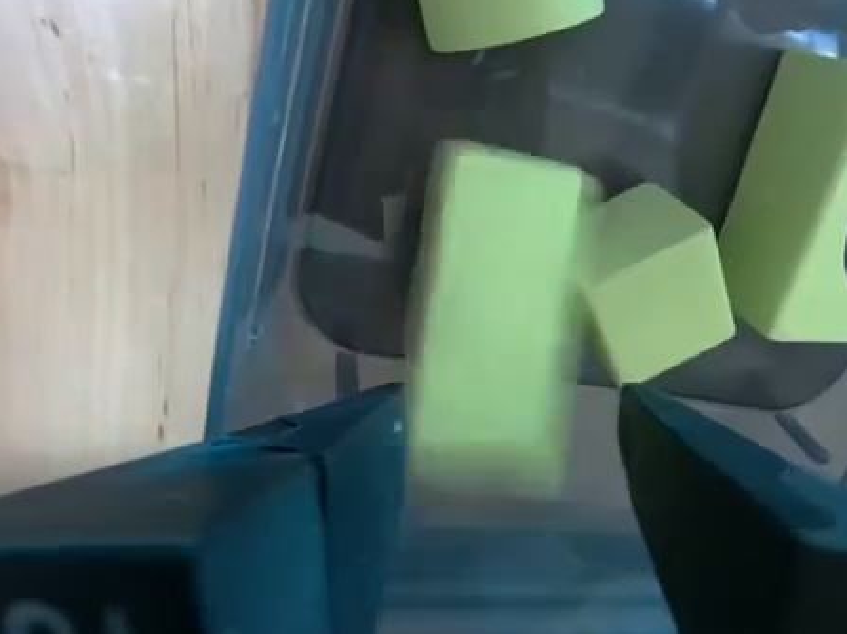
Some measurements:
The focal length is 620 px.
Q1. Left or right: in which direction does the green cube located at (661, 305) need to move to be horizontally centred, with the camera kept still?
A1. Left.

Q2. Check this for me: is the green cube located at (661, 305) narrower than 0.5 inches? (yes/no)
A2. No.

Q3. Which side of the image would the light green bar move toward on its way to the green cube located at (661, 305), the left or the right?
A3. Right.

